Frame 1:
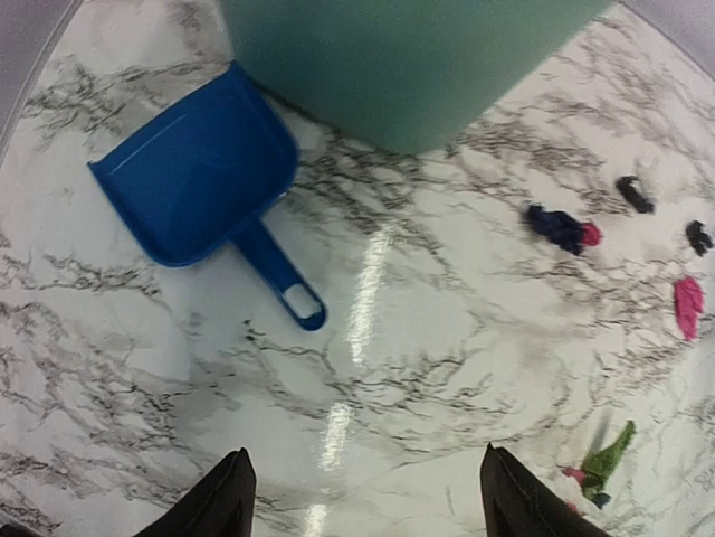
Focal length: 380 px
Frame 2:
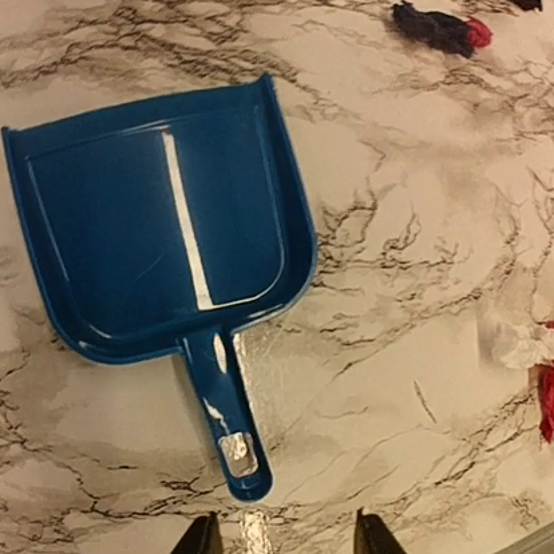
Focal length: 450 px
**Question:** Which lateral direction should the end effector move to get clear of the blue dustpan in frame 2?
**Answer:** right

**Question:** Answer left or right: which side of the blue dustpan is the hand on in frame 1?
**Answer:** right

